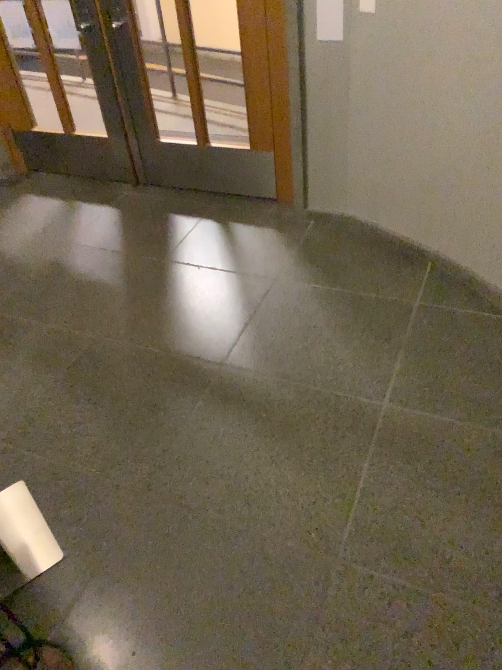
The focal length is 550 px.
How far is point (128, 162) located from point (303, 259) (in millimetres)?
1580

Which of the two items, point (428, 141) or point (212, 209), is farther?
point (212, 209)

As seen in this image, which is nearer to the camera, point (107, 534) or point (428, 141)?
point (107, 534)

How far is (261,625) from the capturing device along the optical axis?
1.61 metres

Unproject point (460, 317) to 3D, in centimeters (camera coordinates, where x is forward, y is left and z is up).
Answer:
(254, -96, 5)

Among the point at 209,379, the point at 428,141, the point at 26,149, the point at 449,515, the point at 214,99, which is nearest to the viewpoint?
the point at 449,515

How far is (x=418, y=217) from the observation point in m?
2.83

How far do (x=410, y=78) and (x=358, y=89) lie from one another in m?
0.32

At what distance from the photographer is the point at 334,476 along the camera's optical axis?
1965mm

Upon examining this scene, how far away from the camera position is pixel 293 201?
10.9ft

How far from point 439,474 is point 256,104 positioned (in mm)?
2285

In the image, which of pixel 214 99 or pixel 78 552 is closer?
pixel 78 552

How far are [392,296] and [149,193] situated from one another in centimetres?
193

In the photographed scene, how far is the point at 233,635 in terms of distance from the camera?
1597mm

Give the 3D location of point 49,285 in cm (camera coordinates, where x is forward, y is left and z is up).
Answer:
(306, 111, 23)

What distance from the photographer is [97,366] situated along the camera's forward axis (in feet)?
8.28

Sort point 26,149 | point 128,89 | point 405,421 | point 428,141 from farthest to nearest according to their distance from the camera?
point 26,149 → point 128,89 → point 428,141 → point 405,421

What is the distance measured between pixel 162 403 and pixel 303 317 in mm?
796

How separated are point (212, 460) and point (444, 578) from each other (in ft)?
2.86

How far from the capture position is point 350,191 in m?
3.12

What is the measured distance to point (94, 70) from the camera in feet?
11.4

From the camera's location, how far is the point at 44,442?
221 centimetres

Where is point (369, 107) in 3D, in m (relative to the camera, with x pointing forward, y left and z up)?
(2.73, -0.59, 1.09)
